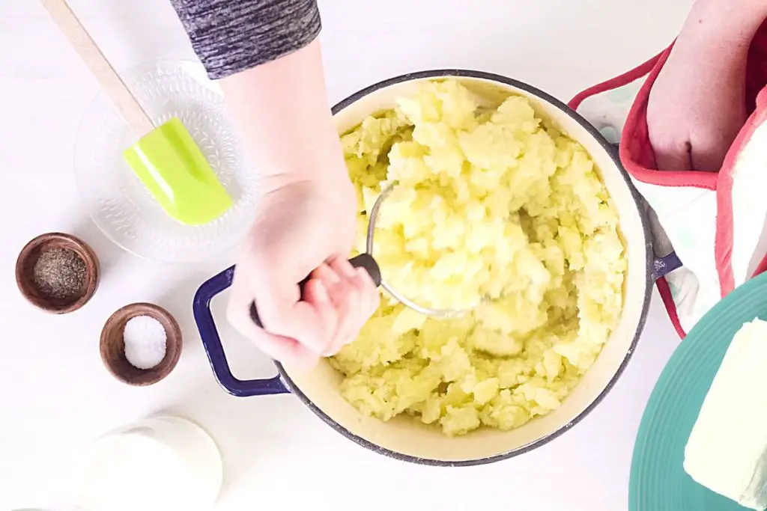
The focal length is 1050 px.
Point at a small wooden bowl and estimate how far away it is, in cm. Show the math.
Location: (118, 345)
Endpoints: (104, 364), (177, 322)
Size in pixels = √((177 - 104)² + (364 - 322)²) = 84 px
Real size ≈ 6.2 cm
Depth = focal length × real size / size in pixels = 1050 × 6.2 / 84 = 77.5 cm
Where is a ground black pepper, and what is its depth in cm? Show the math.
Location: (60, 274)
Endpoints: (34, 262), (84, 283)
Size in pixels = √((84 - 34)² + (283 - 262)²) = 54 px
Real size ≈ 4.0 cm
Depth = focal length × real size / size in pixels = 1050 × 4.0 / 54 = 77.8 cm
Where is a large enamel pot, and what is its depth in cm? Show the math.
Location: (477, 441)
Endpoints: (323, 418), (627, 181)
Size in pixels = √((627 - 323)² + (418 - 181)²) = 385 px
Real size ≈ 26.2 cm
Depth = focal length × real size / size in pixels = 1050 × 26.2 / 385 = 71.5 cm
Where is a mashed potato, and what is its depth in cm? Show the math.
Location: (481, 258)
Endpoints: (472, 93), (484, 423)
Size in pixels = √((484 - 472)² + (423 - 93)²) = 330 px
Real size ≈ 23.3 cm
Depth = focal length × real size / size in pixels = 1050 × 23.3 / 330 = 74.1 cm
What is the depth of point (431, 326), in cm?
75.4
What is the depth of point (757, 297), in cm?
57.9
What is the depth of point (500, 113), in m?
0.73
